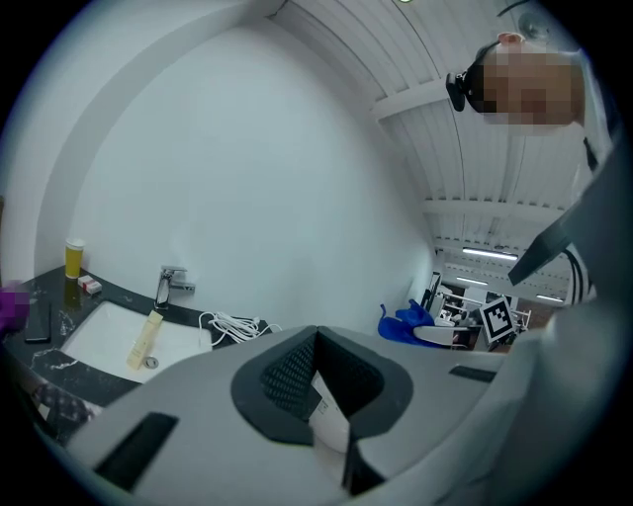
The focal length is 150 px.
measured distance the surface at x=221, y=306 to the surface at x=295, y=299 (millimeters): 566
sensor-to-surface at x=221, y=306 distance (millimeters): 837
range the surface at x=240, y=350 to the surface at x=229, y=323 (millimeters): 850
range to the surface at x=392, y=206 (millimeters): 2013
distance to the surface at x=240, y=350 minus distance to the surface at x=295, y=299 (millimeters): -1124
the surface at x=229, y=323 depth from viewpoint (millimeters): 709
